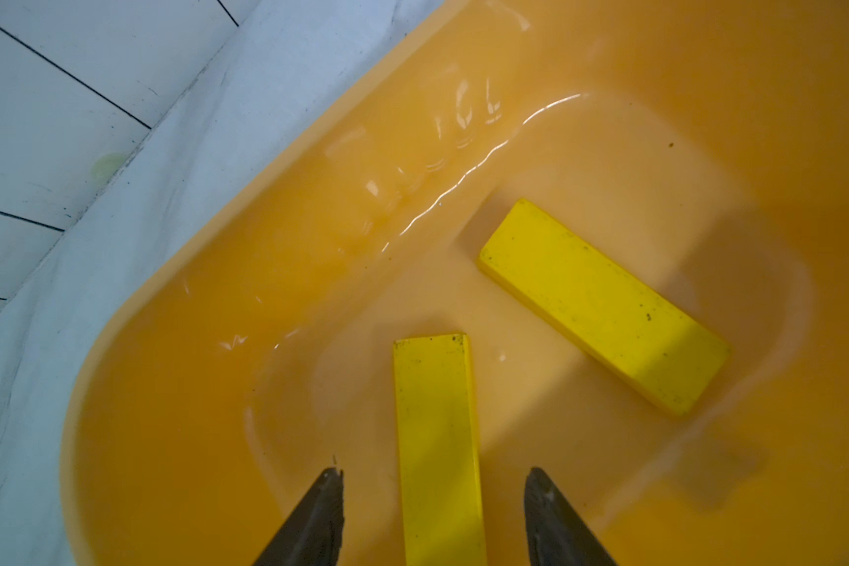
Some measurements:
Project the fingertip-to-yellow bar at pixel (594, 301) vector onto the approach axis: how long is it?
About 4.4 centimeters along the axis.
Is the yellow bar at pixel (594, 301) right of the gripper or left of it?
Right for the yellow bar at pixel (594, 301).
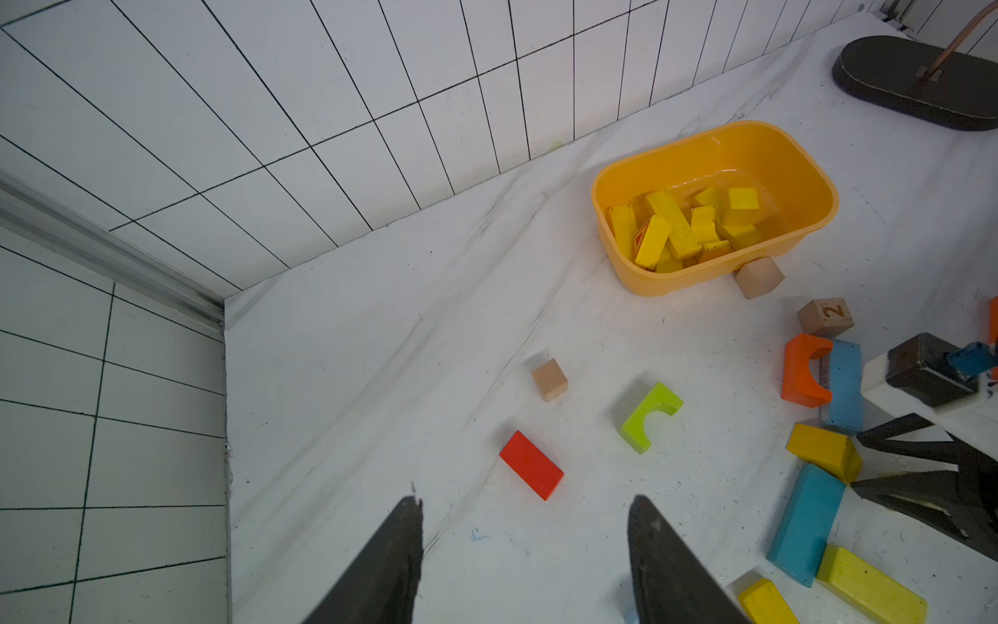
Project the fingertip-to-red block at pixel (524, 458) vector onto the approach axis: how long is it?
About 17.8 centimeters along the axis.
Is the small yellow wooden block at pixel (878, 594) right of the gripper or left of it?
Right for the small yellow wooden block at pixel (878, 594).
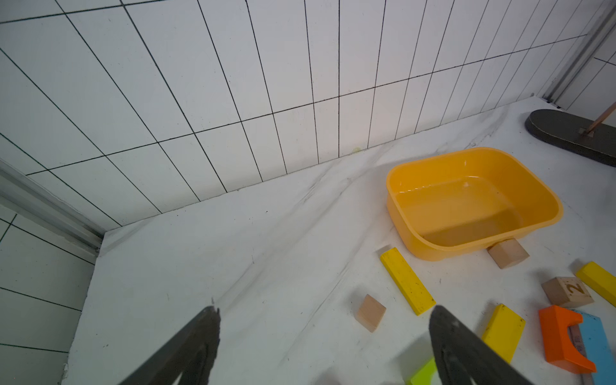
Project the fingertip-to-yellow bar at pixel (414, 290) vector onto the approach axis: how long is it?
About 15.4 centimeters along the axis.
Is the yellow bar at pixel (414, 290) right of the gripper or left of it?
Right for the yellow bar at pixel (414, 290).
